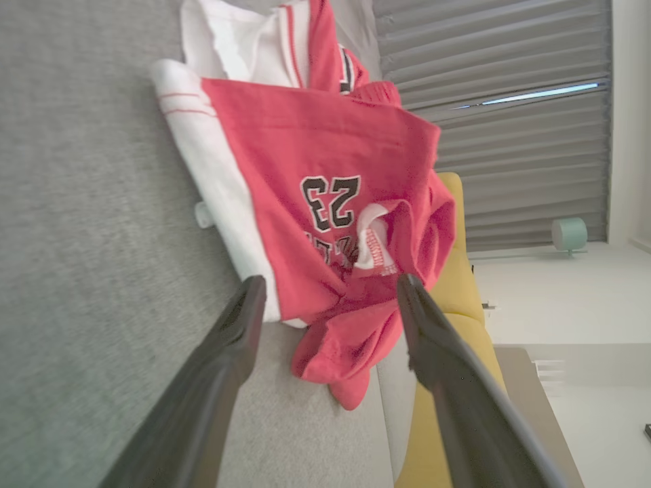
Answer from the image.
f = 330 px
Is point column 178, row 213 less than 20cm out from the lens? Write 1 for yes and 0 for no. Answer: 1
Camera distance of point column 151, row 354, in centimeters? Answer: 10cm
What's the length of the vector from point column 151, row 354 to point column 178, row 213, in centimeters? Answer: 5cm
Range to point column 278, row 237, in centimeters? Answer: 15cm
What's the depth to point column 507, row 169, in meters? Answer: 3.30m
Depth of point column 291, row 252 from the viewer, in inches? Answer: 6in
